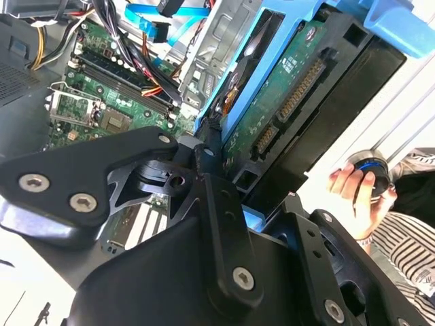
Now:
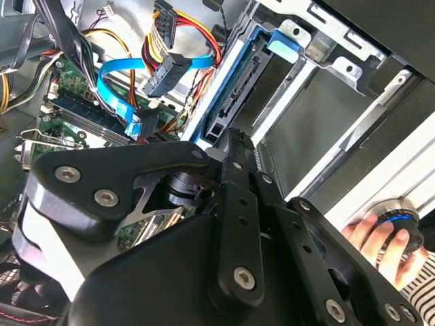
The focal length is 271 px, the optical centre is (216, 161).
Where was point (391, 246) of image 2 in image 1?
[362, 186]
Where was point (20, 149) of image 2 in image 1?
[49, 99]
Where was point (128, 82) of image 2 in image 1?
[140, 42]
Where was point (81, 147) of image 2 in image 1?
[99, 100]
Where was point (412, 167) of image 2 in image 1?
[380, 120]
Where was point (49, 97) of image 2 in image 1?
[75, 53]
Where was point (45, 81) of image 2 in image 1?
[71, 41]
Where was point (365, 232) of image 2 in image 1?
[344, 179]
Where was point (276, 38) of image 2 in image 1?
out of view
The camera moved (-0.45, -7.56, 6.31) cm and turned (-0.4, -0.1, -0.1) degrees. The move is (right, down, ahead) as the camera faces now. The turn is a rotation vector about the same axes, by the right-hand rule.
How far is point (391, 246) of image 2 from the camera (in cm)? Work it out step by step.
In image 1: (362, 186)
Lens distortion: small
Corrected for the turn = (362, 186) rotated by (0.4, 0.1, 0.1) degrees = (362, 184)
Disparity in y = 184 - 246 = -62 px
Pixels from centre = 184 - 161 = 23 px
Depth = (focal length * move down - pixels from centre * move ahead) / disparity = (271 * (-7.56) - 23 * 6.31) / (-62) = (-2048.76 - 145.13) / (-62) = -2193.89 / (-62) = 35.4 cm
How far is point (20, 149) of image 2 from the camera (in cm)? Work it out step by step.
In image 1: (49, 99)
Lens distortion: small
Corrected for the turn = (49, 99) rotated by (0.4, 0.1, 0.1) degrees = (49, 97)
Disparity in y = 97 - 149 = -52 px
Pixels from centre = 97 - 161 = -64 px
Depth = (focal length * move down - pixels from centre * move ahead) / disparity = (271 * (-7.56) - (-64) * 6.31) / (-52) = (-2048.76 - (-403.84)) / (-52) = -1644.92 / (-52) = 31.6 cm
